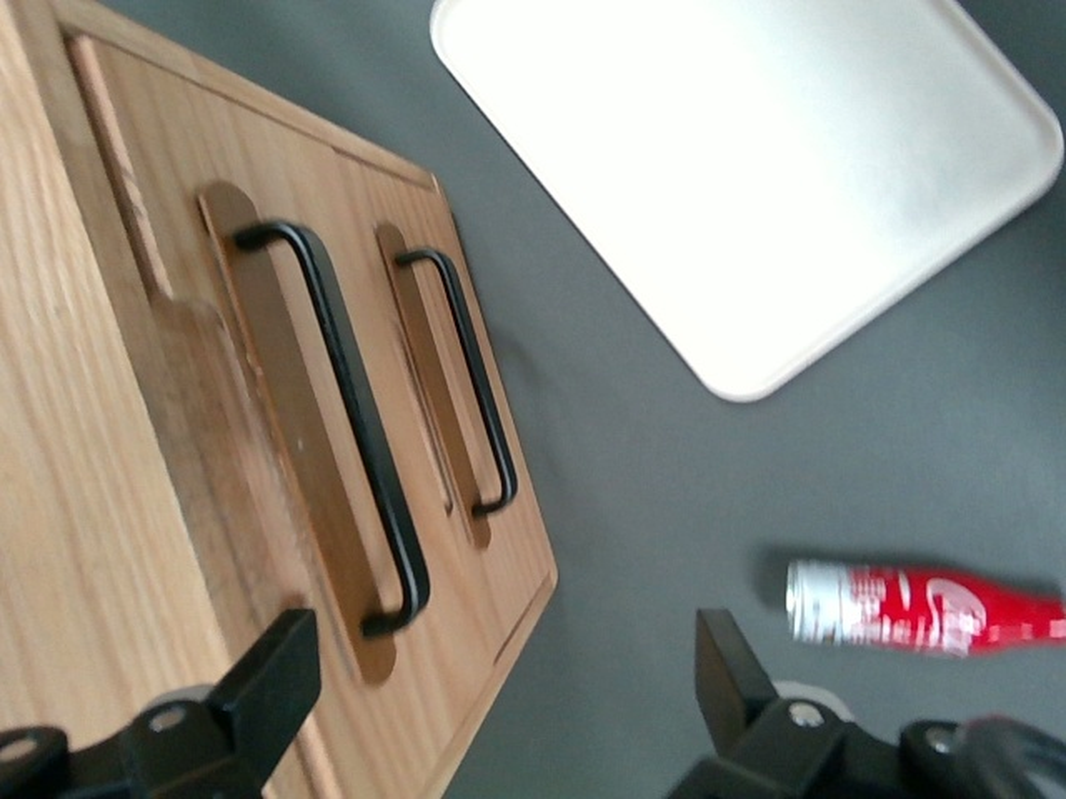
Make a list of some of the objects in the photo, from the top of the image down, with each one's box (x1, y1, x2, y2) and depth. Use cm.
- white tray: [431, 0, 1063, 401]; 44.7 cm
- wooden cabinet: [0, 0, 556, 799]; 25.3 cm
- red bottle: [786, 561, 1066, 656]; 43.2 cm

